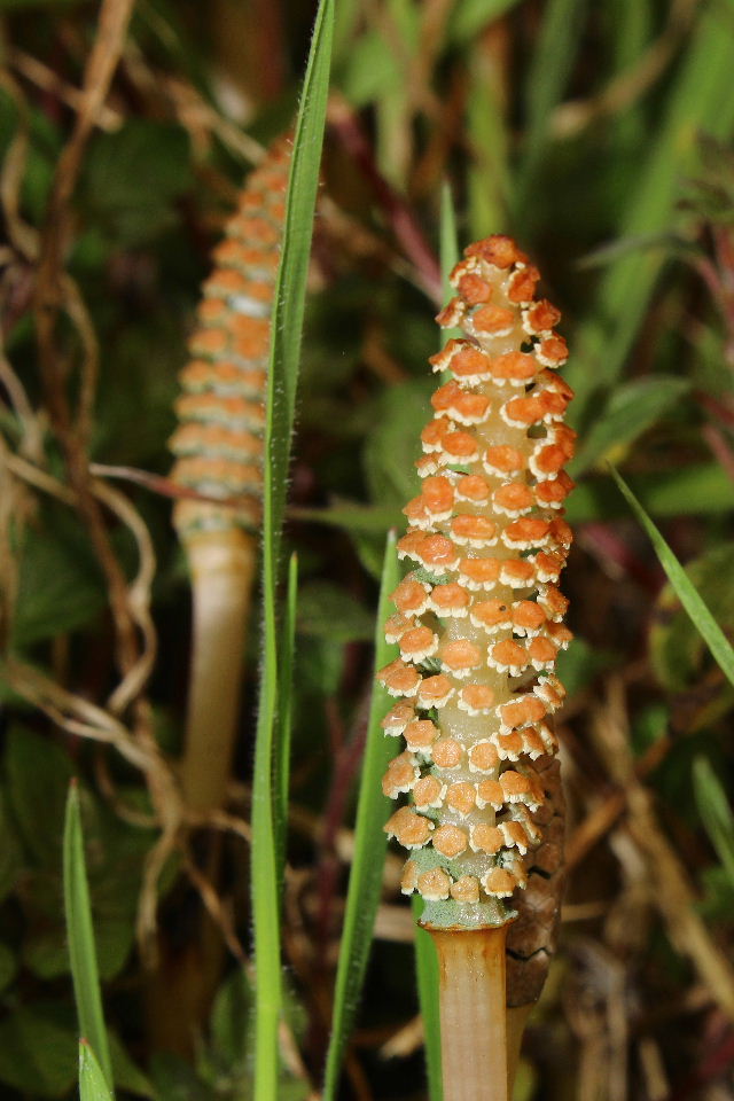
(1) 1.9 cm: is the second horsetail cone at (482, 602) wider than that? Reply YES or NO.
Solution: NO
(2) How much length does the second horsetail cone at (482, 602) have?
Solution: About 3.3 cm, I think.
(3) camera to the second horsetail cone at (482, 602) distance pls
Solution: About 8.6 cm.
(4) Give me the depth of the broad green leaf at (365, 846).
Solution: 9.6 cm from the camera.
